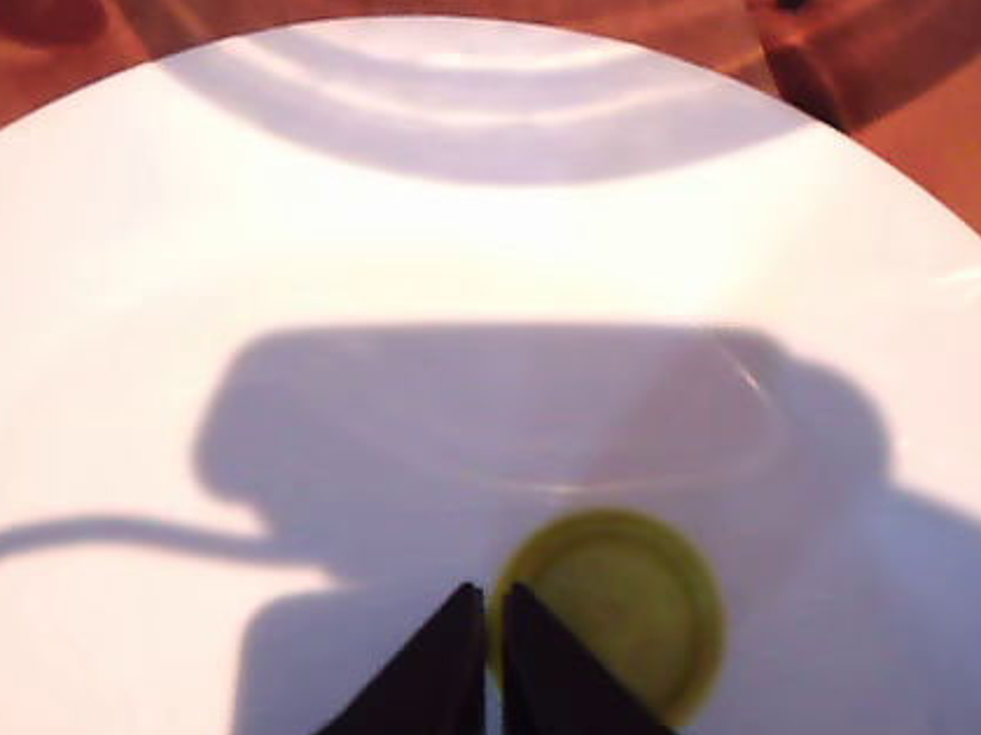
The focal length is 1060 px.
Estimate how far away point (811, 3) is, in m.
0.18
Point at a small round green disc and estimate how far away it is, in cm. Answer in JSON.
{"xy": [613, 612], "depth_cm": 14.3}
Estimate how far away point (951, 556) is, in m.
0.14
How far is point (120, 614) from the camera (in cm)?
14.8
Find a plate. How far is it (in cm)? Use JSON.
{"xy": [64, 414], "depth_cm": 15.6}
